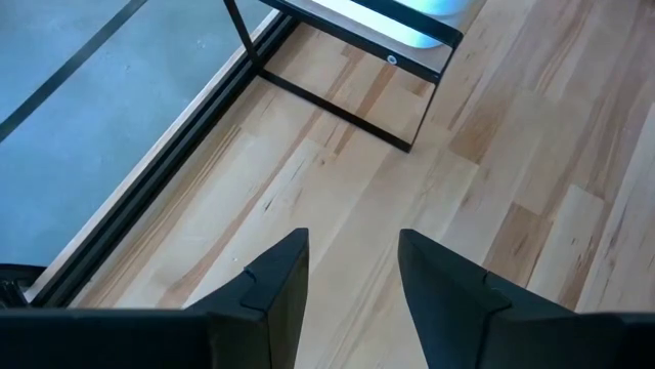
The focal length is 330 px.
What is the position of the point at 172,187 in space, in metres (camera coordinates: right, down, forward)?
(-0.170, -0.001, 0.356)

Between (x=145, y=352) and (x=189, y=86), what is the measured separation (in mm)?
1637

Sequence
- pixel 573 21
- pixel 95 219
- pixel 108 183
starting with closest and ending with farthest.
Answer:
pixel 95 219, pixel 573 21, pixel 108 183

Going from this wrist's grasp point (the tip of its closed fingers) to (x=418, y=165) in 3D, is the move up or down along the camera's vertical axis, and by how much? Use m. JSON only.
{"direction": "up", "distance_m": 0.043}

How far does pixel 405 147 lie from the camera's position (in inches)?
14.25

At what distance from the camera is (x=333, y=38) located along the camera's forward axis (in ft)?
1.37

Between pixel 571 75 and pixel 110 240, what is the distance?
0.55 meters

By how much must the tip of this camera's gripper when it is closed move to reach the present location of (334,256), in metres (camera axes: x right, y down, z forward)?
(-0.006, 0.049, 0.217)

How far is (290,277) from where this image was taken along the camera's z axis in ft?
0.24

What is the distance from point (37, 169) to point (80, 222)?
0.34 m

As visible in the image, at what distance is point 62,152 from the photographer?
1391 millimetres

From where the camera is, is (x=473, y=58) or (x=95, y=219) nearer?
(x=95, y=219)

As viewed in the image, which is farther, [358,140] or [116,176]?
[116,176]

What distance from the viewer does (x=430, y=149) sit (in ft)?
1.19

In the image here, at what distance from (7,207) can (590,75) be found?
1858 mm

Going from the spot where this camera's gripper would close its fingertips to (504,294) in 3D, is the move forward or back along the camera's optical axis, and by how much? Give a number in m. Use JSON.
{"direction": "back", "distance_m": 0.045}

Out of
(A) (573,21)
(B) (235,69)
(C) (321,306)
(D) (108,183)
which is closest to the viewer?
(C) (321,306)

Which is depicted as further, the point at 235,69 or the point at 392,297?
the point at 235,69

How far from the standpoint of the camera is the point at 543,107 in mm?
376

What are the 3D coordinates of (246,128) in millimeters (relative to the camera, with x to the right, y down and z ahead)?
(-95, -67, 377)

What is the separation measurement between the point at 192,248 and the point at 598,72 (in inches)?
19.76

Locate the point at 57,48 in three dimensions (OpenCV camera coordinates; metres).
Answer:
(-1.320, -0.673, 1.590)

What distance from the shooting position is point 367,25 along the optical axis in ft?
0.73

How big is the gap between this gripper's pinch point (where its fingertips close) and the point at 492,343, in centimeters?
5.5

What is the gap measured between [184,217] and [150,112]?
131.6 centimetres

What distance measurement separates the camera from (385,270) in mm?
321

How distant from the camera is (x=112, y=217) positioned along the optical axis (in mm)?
334
